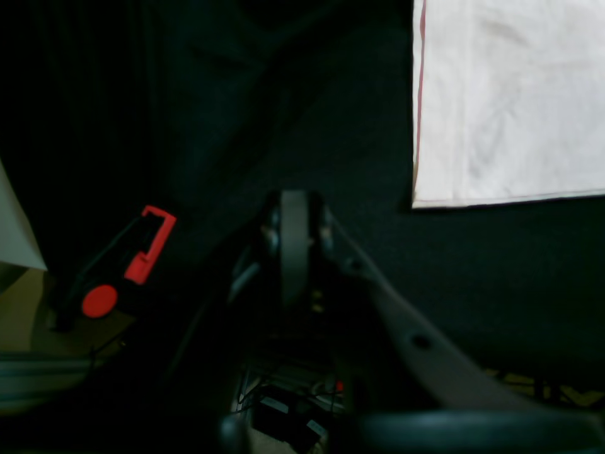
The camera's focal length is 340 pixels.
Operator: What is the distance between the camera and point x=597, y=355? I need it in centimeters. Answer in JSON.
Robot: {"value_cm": 13.8}
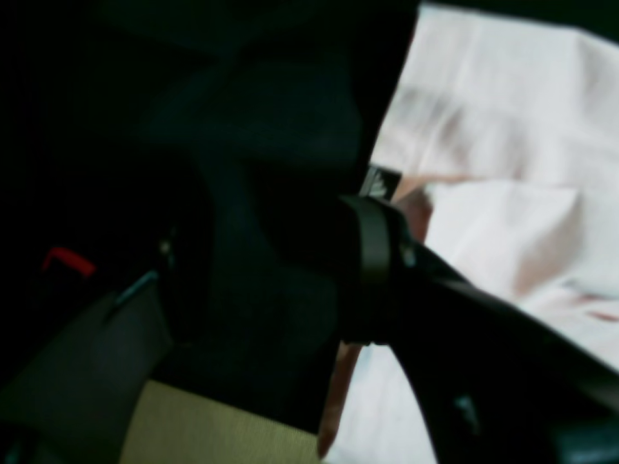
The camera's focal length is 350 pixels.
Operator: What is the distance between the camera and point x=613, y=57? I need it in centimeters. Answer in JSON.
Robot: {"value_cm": 15.8}
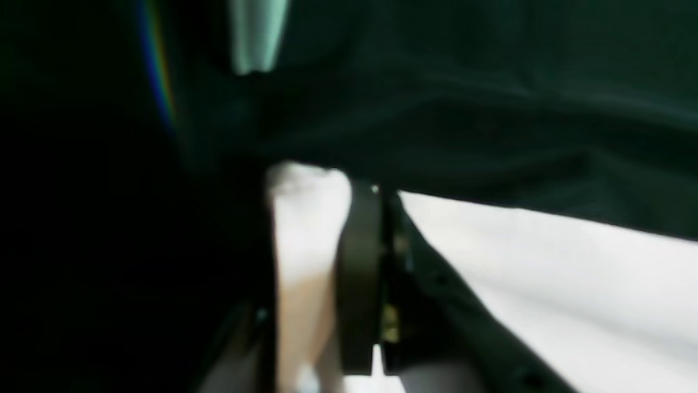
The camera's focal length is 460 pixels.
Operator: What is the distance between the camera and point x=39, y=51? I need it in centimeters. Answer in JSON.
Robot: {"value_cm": 22.1}
